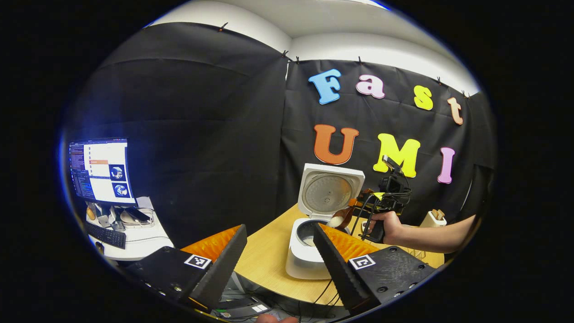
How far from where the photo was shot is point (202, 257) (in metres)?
0.06

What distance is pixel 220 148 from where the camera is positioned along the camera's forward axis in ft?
2.45

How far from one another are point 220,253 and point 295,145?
3.336ft

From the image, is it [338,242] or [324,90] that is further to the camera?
[324,90]

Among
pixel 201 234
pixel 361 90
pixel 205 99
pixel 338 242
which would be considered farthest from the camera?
pixel 361 90

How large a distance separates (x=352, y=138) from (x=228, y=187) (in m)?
0.88

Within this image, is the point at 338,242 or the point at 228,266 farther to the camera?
the point at 338,242

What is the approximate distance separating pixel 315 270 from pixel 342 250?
0.975ft

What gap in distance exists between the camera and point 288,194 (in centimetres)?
111.2

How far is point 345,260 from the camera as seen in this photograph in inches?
2.83

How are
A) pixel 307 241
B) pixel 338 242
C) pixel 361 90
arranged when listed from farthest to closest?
1. pixel 361 90
2. pixel 307 241
3. pixel 338 242

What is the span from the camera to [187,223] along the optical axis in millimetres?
620

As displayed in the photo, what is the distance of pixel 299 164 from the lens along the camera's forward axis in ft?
3.49

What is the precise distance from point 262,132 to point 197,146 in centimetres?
44.4

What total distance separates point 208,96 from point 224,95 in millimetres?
99

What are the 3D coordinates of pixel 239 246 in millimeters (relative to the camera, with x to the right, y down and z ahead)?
(-45, 92, 111)

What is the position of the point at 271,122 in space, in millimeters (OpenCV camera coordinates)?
(-108, -312, 993)

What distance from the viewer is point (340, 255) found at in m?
0.08

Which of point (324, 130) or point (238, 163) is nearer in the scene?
point (238, 163)

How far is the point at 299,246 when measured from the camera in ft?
1.04

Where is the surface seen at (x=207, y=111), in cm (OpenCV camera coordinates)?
(-41.5, -30.0, 63.8)

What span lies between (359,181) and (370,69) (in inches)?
39.45

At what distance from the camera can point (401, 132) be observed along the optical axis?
0.74 m
